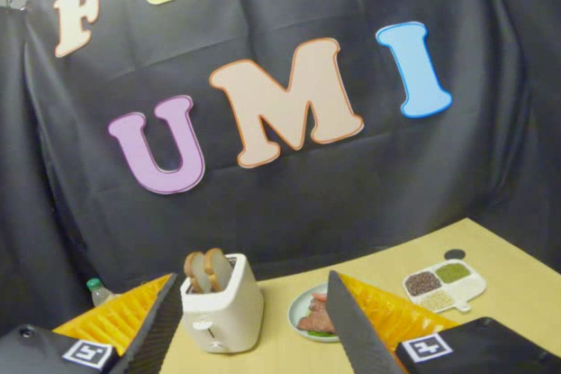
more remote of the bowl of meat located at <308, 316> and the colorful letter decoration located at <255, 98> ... the colorful letter decoration
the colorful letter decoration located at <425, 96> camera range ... 71 centimeters
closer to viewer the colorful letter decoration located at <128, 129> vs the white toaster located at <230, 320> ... the white toaster
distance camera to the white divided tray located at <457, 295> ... 44 centimeters
